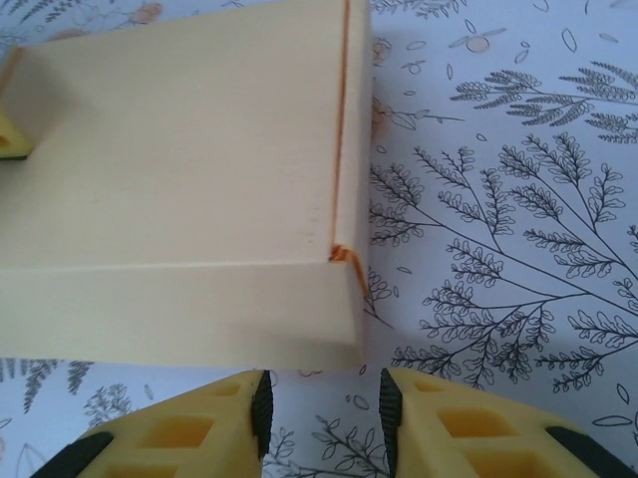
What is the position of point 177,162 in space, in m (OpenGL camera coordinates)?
(-0.044, 0.023, -0.120)

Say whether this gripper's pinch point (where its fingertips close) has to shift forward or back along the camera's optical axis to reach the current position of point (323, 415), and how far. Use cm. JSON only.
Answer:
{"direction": "forward", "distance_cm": 2.6}

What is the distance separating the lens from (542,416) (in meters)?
0.066

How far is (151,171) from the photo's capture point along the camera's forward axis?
0.121 meters

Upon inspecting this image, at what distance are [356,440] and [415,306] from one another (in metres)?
0.045

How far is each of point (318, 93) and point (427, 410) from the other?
91mm

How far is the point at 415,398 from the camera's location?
73mm

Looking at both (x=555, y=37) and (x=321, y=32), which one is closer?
(x=321, y=32)

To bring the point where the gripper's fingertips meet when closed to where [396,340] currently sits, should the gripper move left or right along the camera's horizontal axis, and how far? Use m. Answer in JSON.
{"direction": "right", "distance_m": 0.023}

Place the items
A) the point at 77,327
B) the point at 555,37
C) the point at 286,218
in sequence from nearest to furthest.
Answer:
the point at 286,218 < the point at 77,327 < the point at 555,37

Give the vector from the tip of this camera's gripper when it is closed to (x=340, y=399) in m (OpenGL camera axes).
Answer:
(0.005, -0.014, -0.027)

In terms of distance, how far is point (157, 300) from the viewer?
0.365ft

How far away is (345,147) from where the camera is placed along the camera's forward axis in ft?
0.349

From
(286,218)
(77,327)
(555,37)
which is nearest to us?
(286,218)

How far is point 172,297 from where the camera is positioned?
0.109 meters

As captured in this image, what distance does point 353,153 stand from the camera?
106mm

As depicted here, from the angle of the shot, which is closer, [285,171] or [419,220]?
[285,171]

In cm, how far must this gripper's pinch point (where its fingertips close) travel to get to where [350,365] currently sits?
2.6

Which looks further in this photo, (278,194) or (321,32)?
(321,32)

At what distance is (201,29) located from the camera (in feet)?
0.476

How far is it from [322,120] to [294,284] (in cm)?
4.8

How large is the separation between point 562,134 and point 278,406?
0.138 m

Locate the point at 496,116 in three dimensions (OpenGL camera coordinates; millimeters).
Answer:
(68, 47, -149)

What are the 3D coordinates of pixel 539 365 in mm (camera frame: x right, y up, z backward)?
(64, -37, -113)

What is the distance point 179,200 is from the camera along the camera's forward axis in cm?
11.2

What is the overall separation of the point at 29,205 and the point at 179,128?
0.179ft

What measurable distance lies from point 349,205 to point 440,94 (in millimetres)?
89
